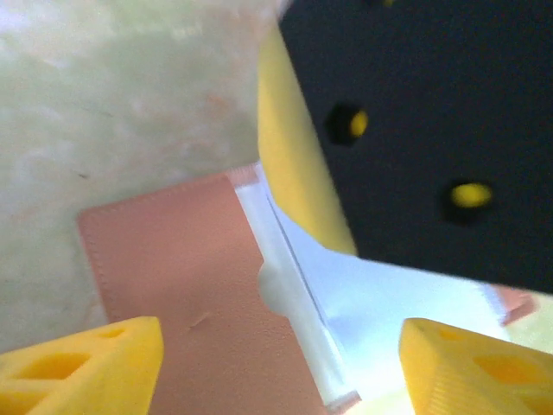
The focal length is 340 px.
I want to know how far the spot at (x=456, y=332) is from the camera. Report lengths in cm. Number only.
7.6
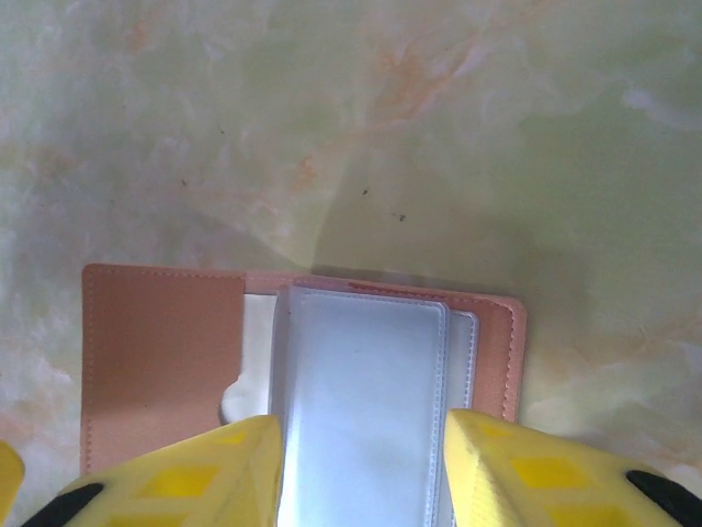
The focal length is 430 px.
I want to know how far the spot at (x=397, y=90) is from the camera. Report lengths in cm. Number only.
14.5
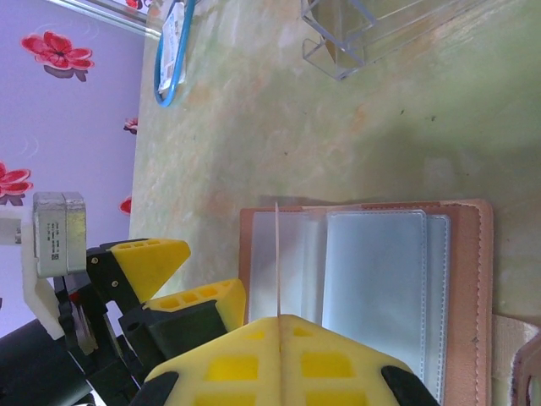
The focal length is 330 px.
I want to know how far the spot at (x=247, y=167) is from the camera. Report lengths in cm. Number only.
27.3
